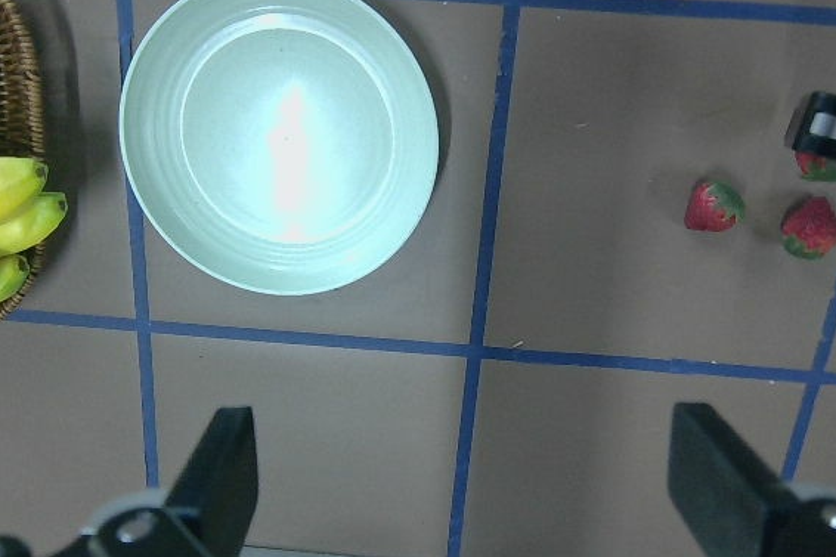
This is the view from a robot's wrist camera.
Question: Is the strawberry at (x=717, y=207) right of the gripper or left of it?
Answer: right

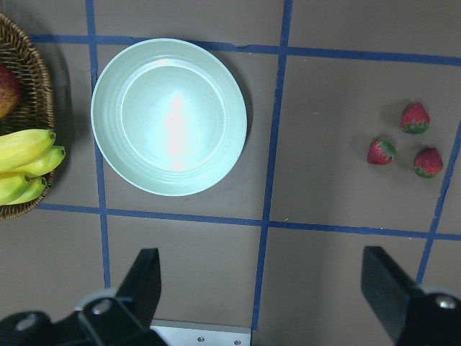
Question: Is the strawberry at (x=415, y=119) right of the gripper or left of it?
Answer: right

